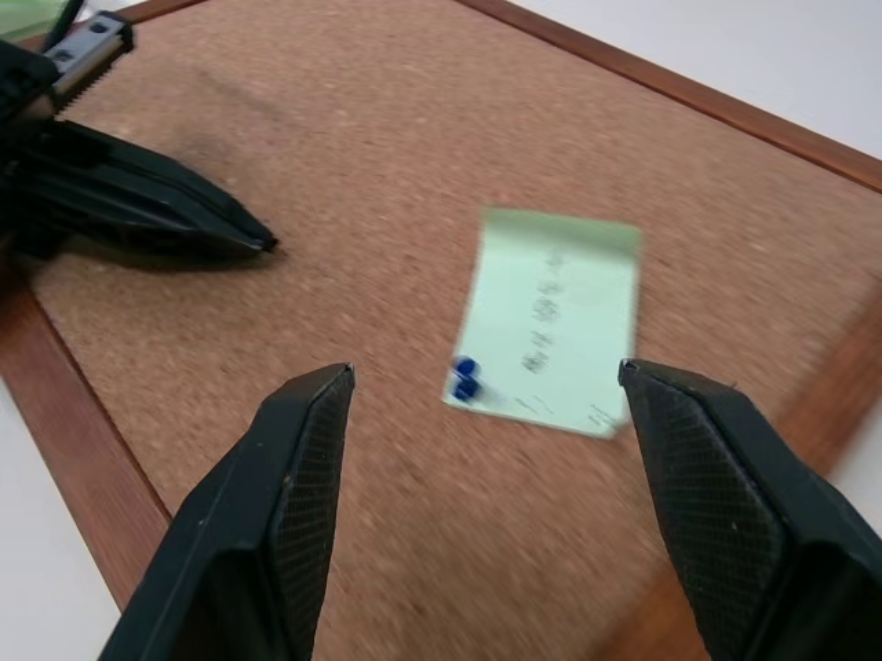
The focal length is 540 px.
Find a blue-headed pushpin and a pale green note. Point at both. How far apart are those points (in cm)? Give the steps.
Blue-headed pushpin: pixel (466, 386), depth ≈ 16.8 cm
Pale green note: pixel (546, 331), depth ≈ 18.4 cm
Difference in the image plane ≈ 3.3 cm
Depth difference = 18.4 - 16.8 = 1.6 cm
Straight-line distance = √(difference in the image plane² + depth difference²) = √(3.3² + 1.6²) = 3.7 cm
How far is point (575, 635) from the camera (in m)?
0.130
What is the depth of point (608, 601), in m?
0.135
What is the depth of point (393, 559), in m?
0.142
